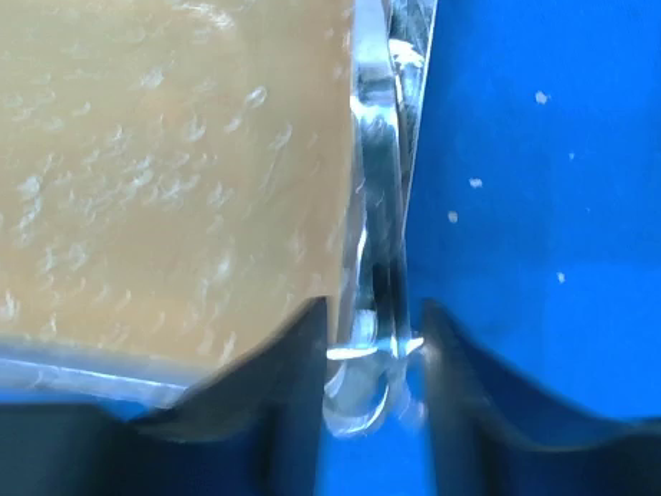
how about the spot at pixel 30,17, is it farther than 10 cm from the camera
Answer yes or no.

Yes.

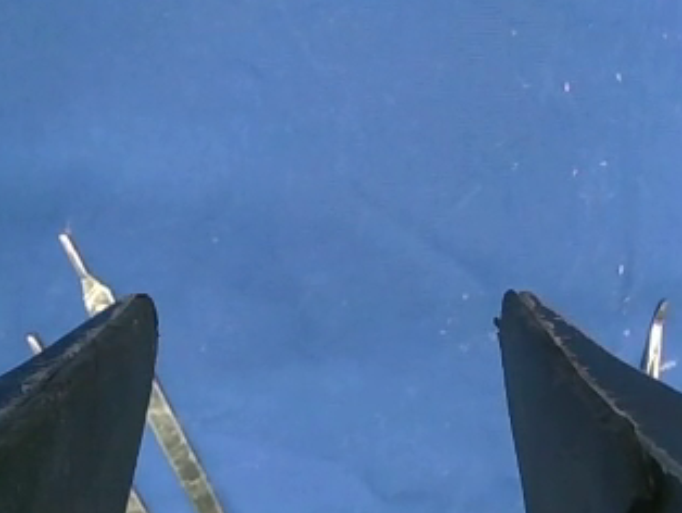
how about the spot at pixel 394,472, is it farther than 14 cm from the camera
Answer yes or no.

Yes.

